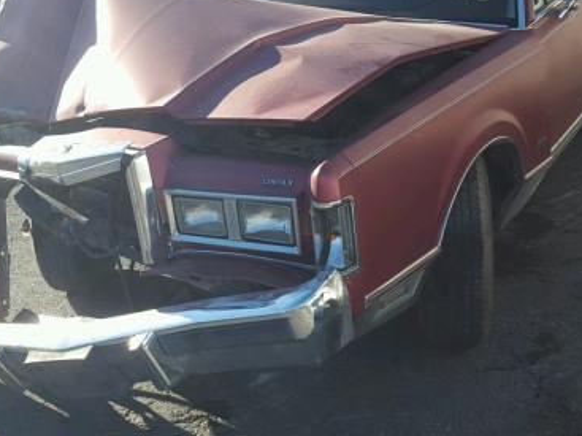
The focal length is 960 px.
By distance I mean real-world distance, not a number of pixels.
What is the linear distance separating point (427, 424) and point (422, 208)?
0.79m

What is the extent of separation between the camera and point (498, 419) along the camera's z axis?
3.45 meters

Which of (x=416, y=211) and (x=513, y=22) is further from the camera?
(x=513, y=22)

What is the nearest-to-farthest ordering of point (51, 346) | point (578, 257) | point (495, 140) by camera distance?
1. point (51, 346)
2. point (495, 140)
3. point (578, 257)

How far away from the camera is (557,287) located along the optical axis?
444cm

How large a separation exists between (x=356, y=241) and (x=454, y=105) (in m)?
0.79

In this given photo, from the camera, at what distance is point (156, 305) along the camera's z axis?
3.80 meters

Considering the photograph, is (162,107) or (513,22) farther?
(513,22)

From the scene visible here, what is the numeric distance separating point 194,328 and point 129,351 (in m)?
0.22

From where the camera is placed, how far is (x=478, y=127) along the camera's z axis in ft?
11.9

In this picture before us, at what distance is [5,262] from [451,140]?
1.84 meters

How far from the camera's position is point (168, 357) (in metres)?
2.88

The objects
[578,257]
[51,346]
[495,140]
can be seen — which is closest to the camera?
[51,346]

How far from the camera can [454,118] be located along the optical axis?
3488 mm

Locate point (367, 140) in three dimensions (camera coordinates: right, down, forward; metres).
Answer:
(0.25, -0.25, 3.10)

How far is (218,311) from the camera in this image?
112 inches

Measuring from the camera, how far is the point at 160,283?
12.4 feet

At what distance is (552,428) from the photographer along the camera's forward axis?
11.1 feet

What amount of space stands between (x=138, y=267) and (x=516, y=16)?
78.5 inches

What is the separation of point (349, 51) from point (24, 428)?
187cm

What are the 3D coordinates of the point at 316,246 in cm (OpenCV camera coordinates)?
(8, 9, 296)

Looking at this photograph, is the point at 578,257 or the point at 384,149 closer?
the point at 384,149

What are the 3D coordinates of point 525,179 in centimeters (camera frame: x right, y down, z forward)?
(100, -16, 412)
